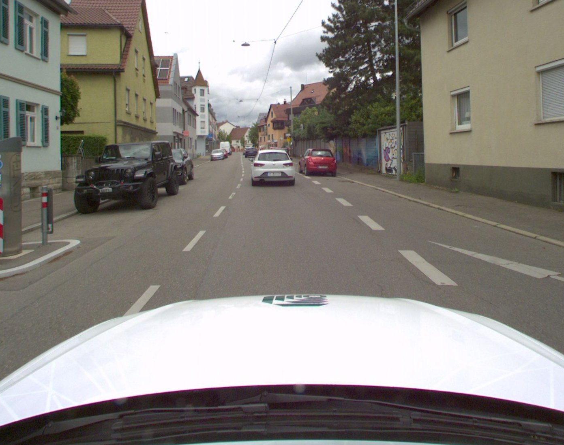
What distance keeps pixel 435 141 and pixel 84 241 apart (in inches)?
480

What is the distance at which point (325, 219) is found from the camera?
8.46 metres

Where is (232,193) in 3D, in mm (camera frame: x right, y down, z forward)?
(-1630, -987, 13272)

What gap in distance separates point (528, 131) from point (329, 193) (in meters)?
5.96

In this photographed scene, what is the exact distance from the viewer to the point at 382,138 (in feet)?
66.3

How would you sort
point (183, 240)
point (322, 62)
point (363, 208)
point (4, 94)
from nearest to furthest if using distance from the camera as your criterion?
point (183, 240), point (363, 208), point (4, 94), point (322, 62)

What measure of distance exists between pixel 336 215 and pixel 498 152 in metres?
5.72

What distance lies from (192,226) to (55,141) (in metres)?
9.57

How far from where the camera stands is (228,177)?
68.2ft

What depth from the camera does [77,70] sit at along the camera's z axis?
20.6 metres

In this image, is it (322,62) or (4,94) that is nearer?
(4,94)

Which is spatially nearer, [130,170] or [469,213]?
[469,213]

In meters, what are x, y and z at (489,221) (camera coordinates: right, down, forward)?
(4.36, -0.03, 8.32)

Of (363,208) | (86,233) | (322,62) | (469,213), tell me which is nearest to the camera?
(86,233)

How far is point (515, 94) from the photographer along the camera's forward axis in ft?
32.8

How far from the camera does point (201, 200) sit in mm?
11803

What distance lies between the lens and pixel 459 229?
7551mm

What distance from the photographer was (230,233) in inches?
283

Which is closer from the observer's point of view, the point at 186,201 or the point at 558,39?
the point at 558,39

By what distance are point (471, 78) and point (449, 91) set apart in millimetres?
1213

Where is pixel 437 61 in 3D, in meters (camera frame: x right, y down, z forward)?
(5.77, -5.83, 13.64)

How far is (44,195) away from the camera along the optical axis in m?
6.57

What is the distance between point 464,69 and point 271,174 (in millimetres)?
7535
